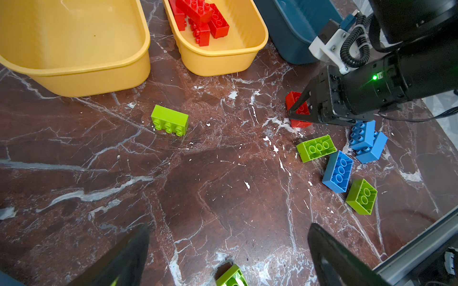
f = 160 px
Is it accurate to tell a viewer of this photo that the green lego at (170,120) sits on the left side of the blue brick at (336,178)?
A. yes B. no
A. yes

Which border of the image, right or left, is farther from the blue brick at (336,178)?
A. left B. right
A. left

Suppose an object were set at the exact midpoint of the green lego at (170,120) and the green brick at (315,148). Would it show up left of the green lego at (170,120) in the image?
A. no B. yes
A. no

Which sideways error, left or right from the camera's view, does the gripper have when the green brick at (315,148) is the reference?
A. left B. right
A. left

